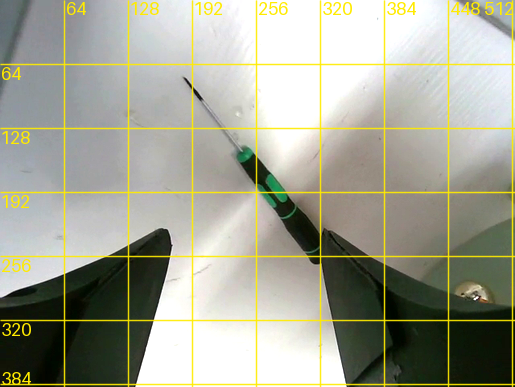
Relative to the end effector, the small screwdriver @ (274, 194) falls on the right.
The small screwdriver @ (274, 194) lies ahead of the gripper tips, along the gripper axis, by 0.04 meters.
